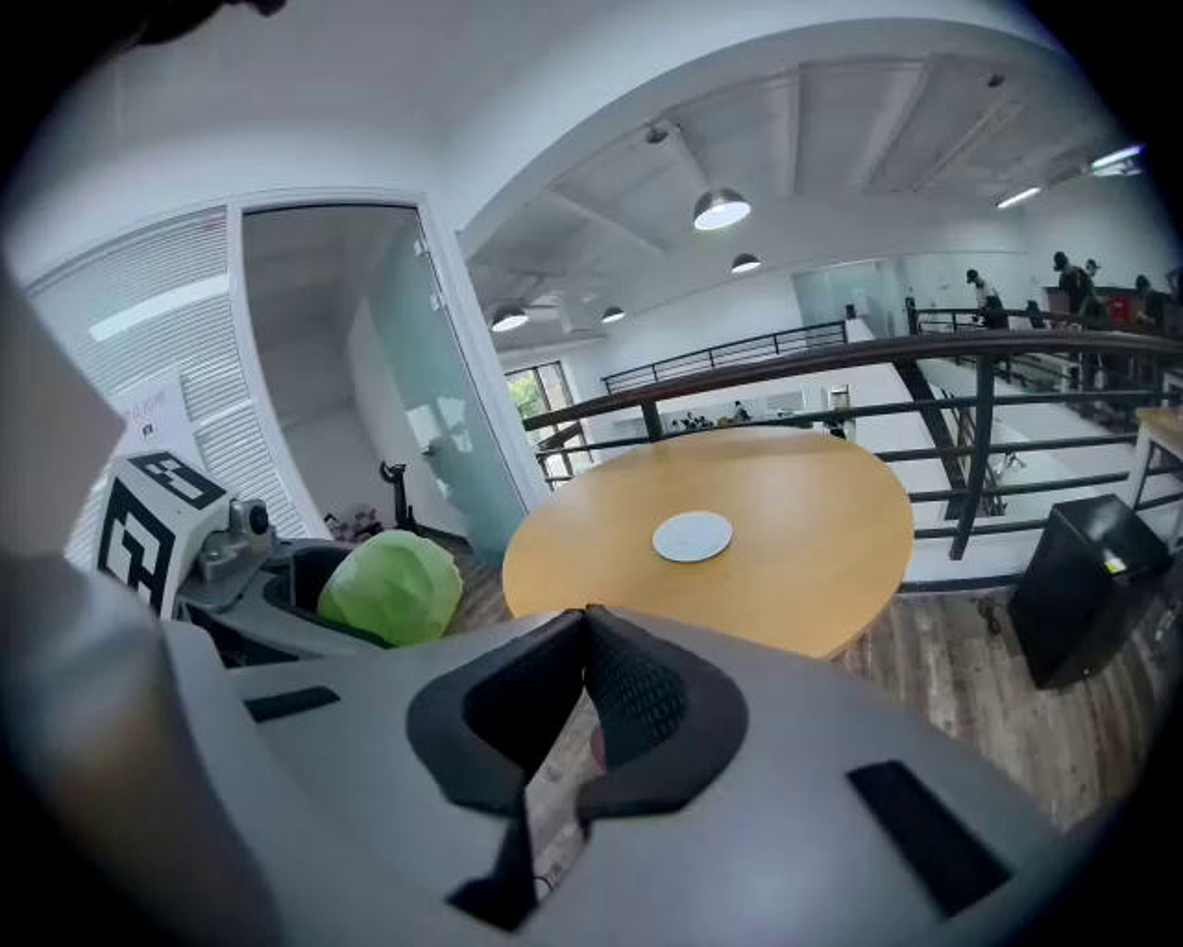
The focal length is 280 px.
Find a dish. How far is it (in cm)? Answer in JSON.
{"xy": [692, 537], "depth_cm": 51.5}
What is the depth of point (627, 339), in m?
6.665
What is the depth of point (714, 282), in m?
5.052
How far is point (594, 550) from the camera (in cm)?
59.8
